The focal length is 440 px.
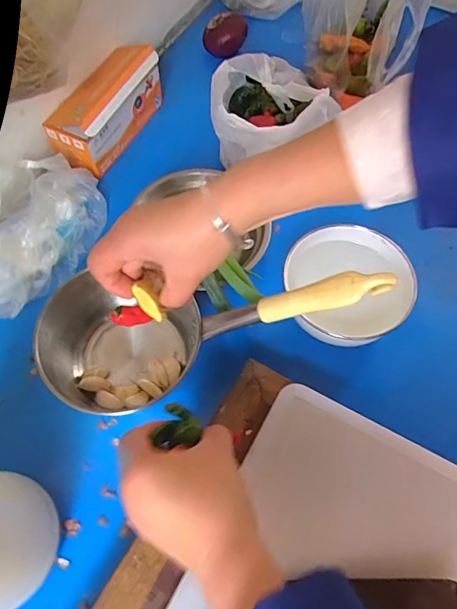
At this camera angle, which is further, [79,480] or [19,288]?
[19,288]

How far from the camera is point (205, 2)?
2.604ft

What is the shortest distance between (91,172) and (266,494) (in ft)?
1.540

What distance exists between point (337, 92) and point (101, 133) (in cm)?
33.7

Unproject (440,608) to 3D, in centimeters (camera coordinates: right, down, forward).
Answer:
(16.5, 23.6, 34.4)

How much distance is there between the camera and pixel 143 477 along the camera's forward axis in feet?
0.972

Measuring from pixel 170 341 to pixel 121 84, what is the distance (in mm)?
346

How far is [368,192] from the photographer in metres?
0.305

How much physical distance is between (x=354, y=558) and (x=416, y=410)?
186 millimetres

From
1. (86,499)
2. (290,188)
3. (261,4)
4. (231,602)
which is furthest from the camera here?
(261,4)

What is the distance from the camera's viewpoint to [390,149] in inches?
10.91

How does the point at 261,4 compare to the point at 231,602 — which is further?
the point at 261,4

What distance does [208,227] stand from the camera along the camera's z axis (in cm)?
32.4

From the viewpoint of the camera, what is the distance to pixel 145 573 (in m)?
0.377

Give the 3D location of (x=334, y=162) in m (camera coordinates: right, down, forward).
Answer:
(0.070, -0.094, 0.292)

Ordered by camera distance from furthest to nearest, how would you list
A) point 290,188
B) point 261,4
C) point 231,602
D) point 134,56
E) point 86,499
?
point 261,4, point 134,56, point 86,499, point 290,188, point 231,602

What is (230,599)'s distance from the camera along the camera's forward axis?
0.252 meters

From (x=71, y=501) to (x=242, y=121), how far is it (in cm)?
45.1

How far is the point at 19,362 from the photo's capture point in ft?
1.664

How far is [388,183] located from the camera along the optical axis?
0.974 ft

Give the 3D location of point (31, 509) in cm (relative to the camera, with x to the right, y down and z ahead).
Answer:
(-16.4, 17.1, 36.9)

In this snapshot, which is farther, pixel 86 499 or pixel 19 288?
pixel 19 288

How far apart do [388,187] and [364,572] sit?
0.299 meters
